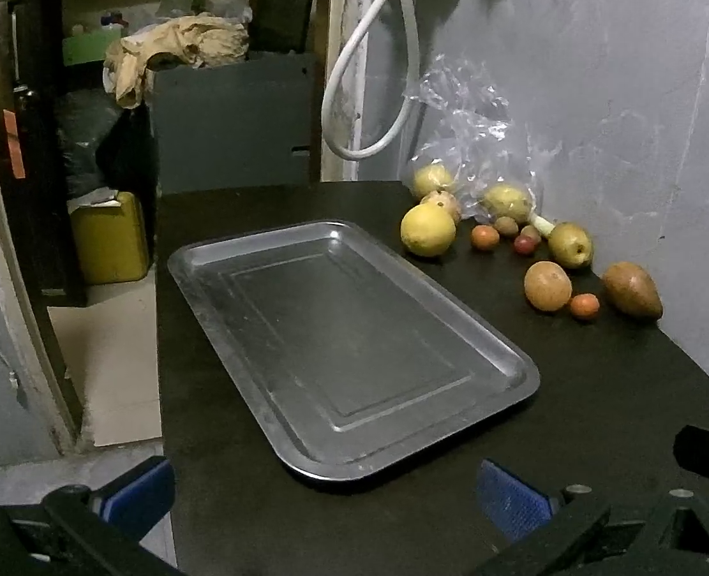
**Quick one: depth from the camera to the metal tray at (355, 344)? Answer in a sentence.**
From the viewpoint of this photo, the metal tray at (355, 344) is 328 mm away.

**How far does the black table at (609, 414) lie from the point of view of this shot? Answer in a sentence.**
Seen from the camera, the black table at (609, 414) lies at a depth of 301 mm.

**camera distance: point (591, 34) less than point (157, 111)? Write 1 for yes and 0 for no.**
1

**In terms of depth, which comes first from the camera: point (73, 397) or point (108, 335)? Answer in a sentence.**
Of point (73, 397) and point (108, 335), the shallower in depth is point (73, 397).

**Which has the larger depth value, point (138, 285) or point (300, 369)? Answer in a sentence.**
Between point (138, 285) and point (300, 369), the greater distance from the camera belongs to point (138, 285).

